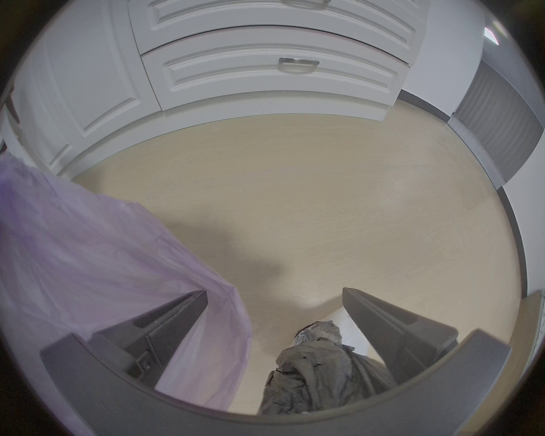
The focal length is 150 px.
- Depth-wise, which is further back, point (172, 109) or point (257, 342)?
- Point (172, 109).
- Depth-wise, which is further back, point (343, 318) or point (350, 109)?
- Point (350, 109).
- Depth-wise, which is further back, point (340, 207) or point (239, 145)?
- Point (239, 145).
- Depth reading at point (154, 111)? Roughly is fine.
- Around 12in.
